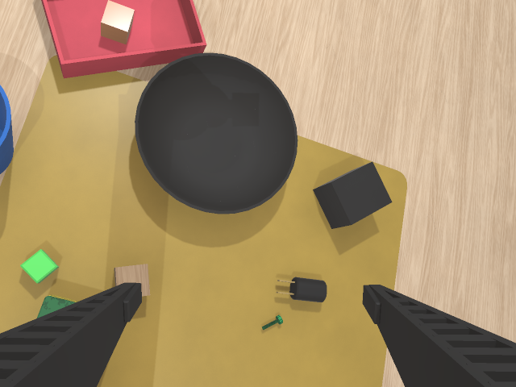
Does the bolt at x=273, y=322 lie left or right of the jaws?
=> Right, that's it.
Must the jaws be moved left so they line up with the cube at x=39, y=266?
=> yes
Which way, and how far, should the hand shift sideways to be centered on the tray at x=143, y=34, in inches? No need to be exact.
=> 5 in to the left, roughly.
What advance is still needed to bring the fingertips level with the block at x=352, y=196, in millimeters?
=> I'd say 341 mm.
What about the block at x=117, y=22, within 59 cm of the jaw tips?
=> yes
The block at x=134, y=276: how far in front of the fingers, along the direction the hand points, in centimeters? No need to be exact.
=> 25 cm or so.
